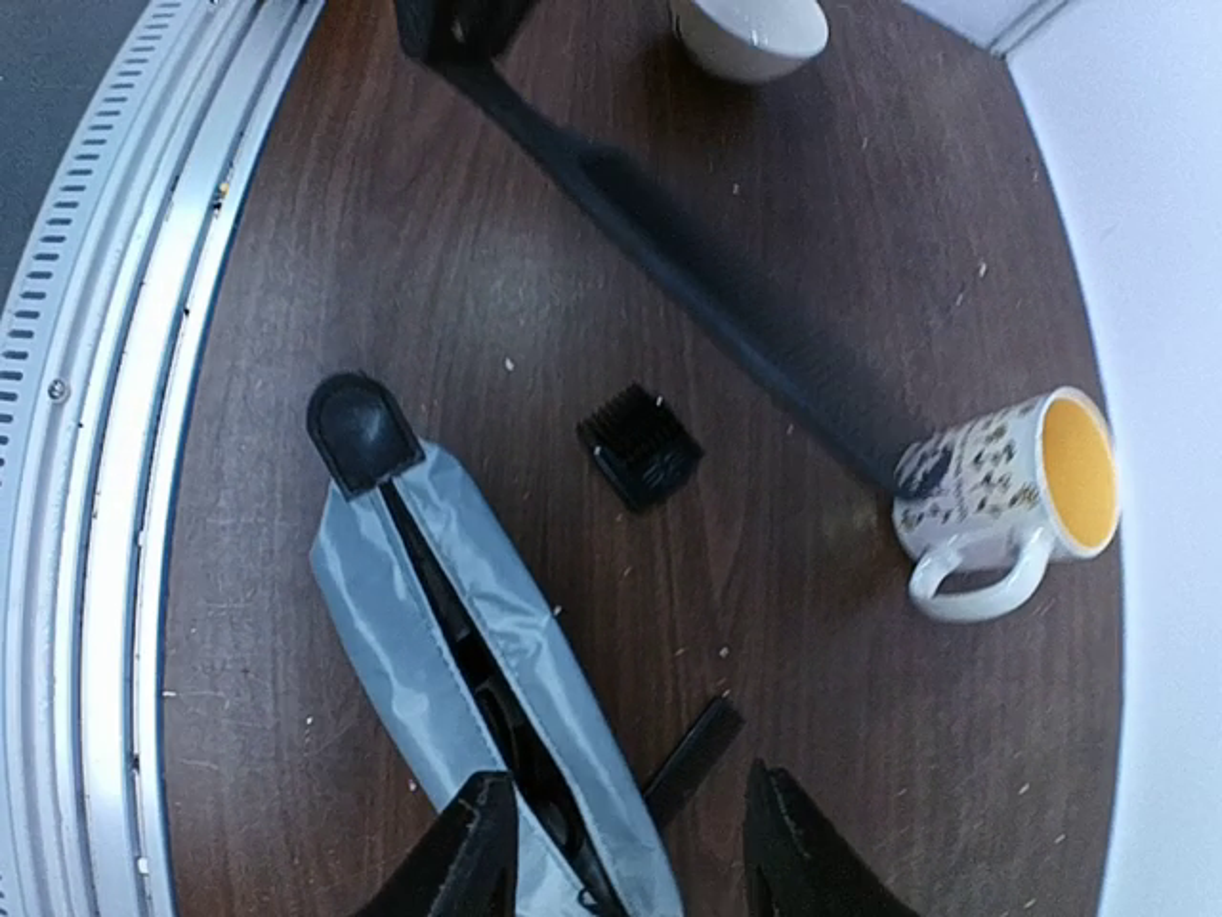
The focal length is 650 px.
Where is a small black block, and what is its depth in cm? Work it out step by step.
Location: (640, 446)
Edges: (608, 401), (674, 492)
Apparent size = √((674 - 608)² + (492 - 401)²) = 112 px
Real size ≈ 5.6 cm
Distance = focal length · real size / apparent size = 650 · 5.6 / 112 = 32.5 cm
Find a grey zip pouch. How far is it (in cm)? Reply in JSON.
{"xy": [476, 631], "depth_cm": 19.9}
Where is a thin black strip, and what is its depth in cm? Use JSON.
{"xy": [692, 747], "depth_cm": 29.9}
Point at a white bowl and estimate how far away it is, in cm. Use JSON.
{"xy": [749, 29], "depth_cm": 35.2}
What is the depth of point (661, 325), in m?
0.346
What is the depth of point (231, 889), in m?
0.216
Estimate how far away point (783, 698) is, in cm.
32.2
